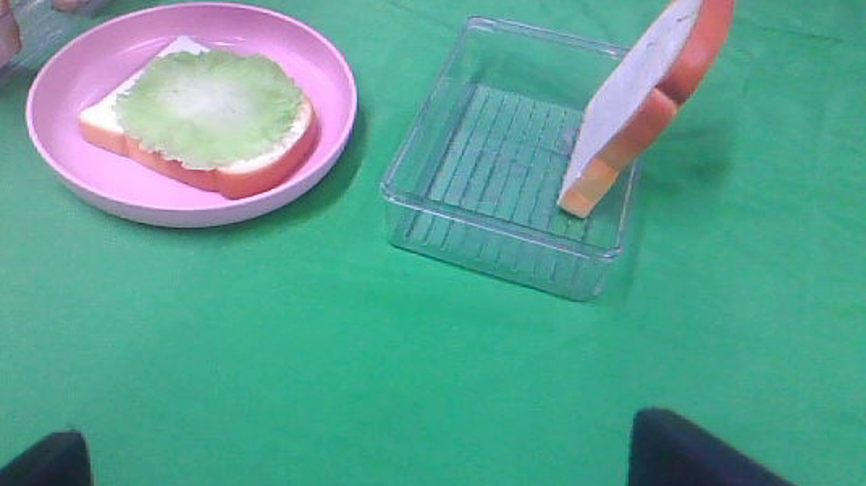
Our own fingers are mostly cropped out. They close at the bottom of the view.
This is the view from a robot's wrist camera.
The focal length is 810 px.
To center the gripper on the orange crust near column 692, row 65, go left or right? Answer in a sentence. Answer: I'm going with right.
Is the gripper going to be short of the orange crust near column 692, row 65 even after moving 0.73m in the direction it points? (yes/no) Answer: no
